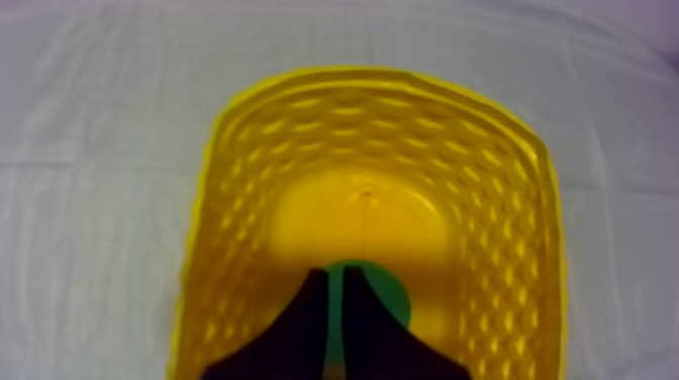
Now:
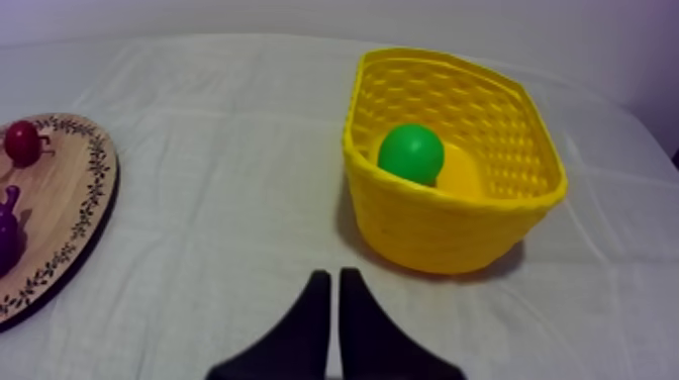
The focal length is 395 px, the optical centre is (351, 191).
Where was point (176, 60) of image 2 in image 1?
[33, 43]
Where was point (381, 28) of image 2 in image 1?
out of view
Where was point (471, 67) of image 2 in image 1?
[453, 92]
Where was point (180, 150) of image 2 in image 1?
[29, 235]
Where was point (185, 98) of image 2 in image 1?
[34, 125]
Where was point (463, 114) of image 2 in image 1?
[432, 153]
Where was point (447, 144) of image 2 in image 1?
[403, 188]
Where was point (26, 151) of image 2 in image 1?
out of view
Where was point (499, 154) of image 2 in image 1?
[483, 232]
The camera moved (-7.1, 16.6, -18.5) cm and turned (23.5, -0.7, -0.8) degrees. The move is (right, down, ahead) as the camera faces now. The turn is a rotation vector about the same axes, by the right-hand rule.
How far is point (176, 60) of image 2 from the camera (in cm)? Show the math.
In image 1: (33, 43)
Lens distortion: too large to triangulate
Depth ≈ 52.4 cm
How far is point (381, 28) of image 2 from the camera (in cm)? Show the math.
In image 1: out of view, so can't triangulate
Depth ≈ 60.0 cm
